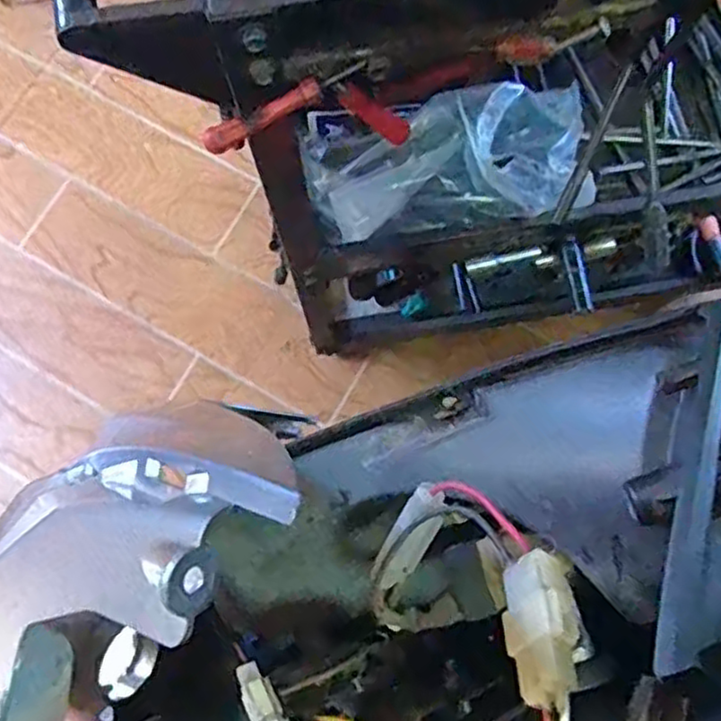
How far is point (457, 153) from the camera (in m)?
0.636
